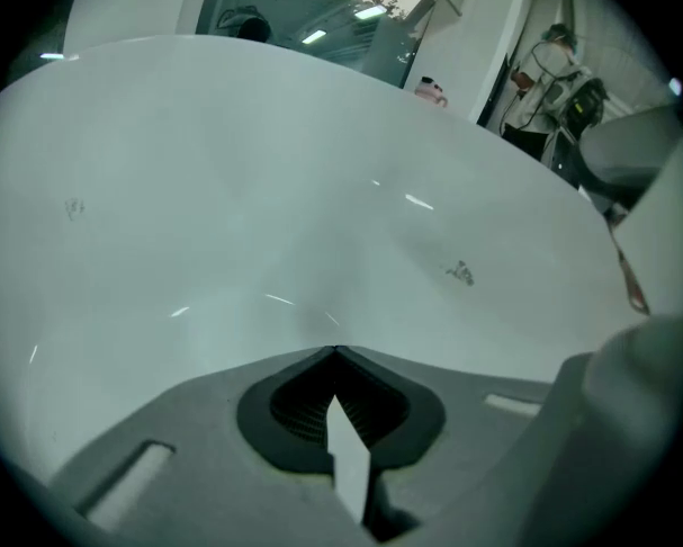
Operator: Checking: how far is the point at (335, 124) from my camera right now in centimetres? No need to be exact.
Robot: ~20 cm.
Operator: What's the depth of the point at (296, 166) in this frame in centimetres? No need to be exact.
Robot: ~22 cm.
Operator: Depth-wise, which is further back, the point at (411, 120) or the point at (351, 409)?
Robot: The point at (411, 120).
Operator: How much distance separates the camera from the point at (314, 166) in centimetres? No need to be exact.
Robot: ~22 cm.
Operator: Need depth of the point at (322, 242) from the camera. Measure in centimetres. No need to be exact.
Robot: ~25 cm.
Operator: Give me the range from the camera to the point at (271, 203). Measure in centimetres. No need to be exact.
Robot: ~23 cm.
